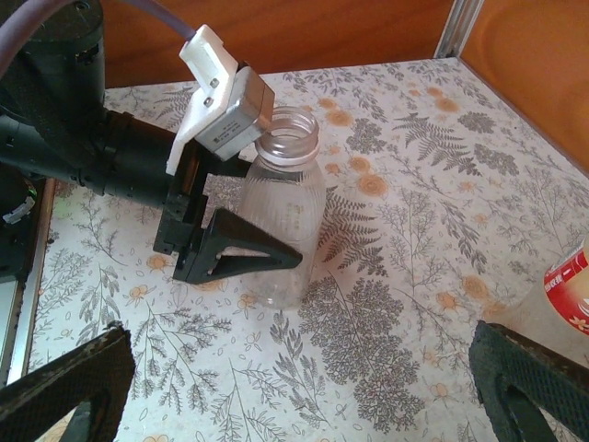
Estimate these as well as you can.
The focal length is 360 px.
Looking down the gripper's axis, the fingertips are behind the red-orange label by 4.5 in.
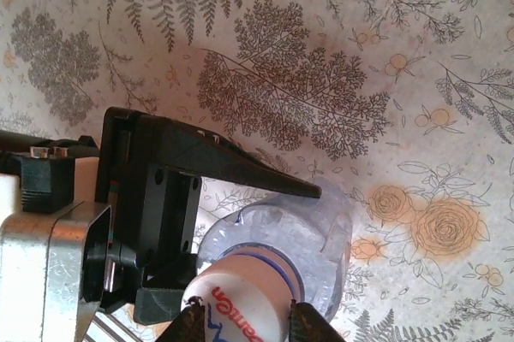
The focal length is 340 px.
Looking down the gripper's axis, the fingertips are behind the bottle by 1.0 in.
